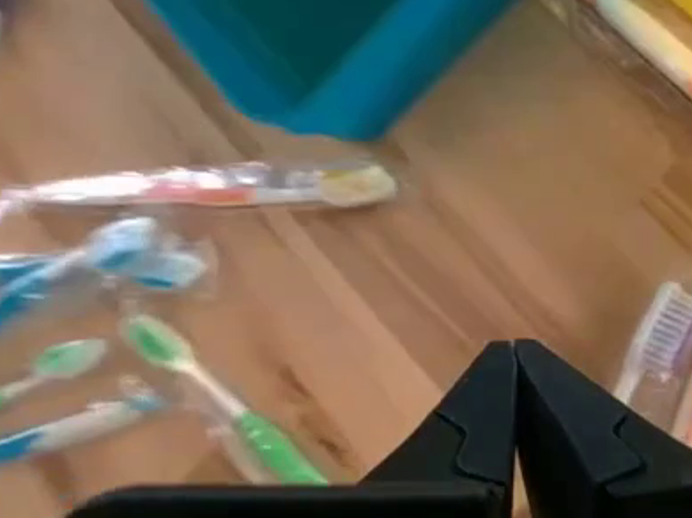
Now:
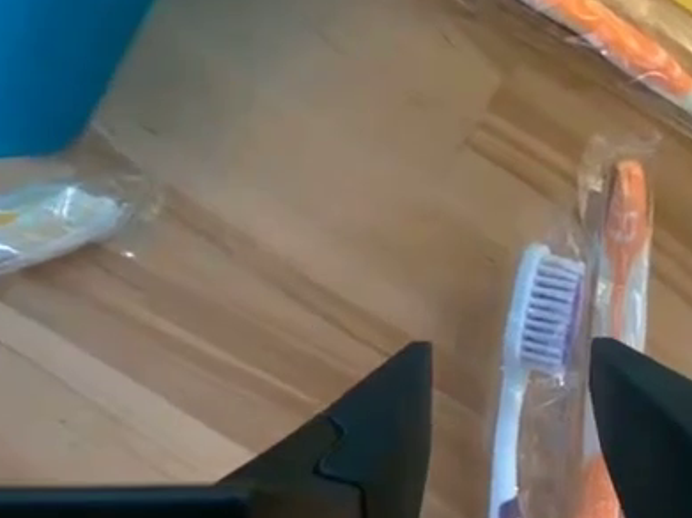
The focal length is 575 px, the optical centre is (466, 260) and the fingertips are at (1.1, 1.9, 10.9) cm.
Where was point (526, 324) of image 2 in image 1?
[651, 334]
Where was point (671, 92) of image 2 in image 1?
out of view
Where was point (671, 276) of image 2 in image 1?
out of view
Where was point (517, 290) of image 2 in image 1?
[650, 310]
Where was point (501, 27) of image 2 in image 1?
[685, 126]
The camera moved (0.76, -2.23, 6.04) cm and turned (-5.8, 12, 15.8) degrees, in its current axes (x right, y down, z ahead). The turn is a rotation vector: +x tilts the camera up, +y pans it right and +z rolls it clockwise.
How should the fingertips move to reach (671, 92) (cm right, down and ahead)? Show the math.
Same point in image 1: out of view, so can't triangulate
Estimated depth ≈ 14.4 cm
Right of the camera = (x − centre x) × depth / focal length = (671 − 466) × 14.4 / 575 = 5.1 cm
Down from the camera = (y − centre y) × depth / focal length = (92 − 260) × 14.4 / 575 = -4.2 cm
From the fingertips = (right, down, depth) − fingertips = (5.1, -4.2, 14.4) − (1.1, 1.9, 10.9) = (4.0, -6.1, 3.5) cm
Between the fingers? no
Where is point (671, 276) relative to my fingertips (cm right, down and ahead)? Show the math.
Same point in image 1: out of view, so can't triangulate
Estimated depth ≈ 15.1 cm
Right of the camera = (x − centre x) × depth / focal length = (671 − 466) × 15.1 / 575 = 5.4 cm
Down from the camera = (y − centre y) × depth / focal length = (276 − 260) × 15.1 / 575 = 0.4 cm
From the fingertips = (right, down, depth) − fingertips = (5.4, 0.4, 15.1) − (1.1, 1.9, 10.9) = (4.3, -1.5, 4.2) cm
Between the fingers? no
